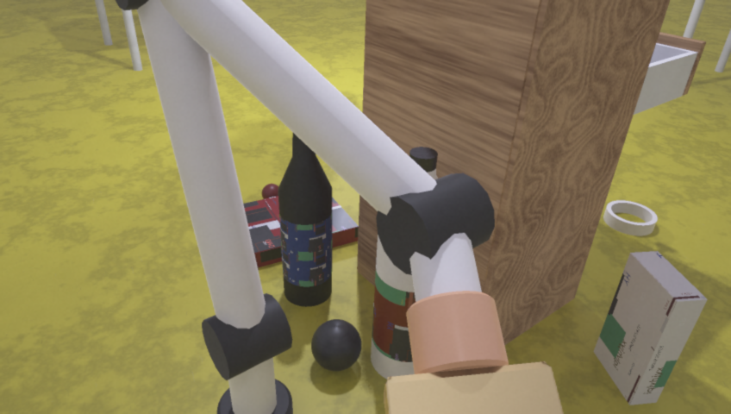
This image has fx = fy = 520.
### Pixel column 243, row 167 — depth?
1.181m

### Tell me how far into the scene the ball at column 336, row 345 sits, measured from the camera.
0.655m

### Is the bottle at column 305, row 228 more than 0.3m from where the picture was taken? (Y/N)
Y

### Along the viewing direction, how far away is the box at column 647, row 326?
0.620m

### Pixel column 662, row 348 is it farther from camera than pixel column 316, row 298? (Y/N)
N

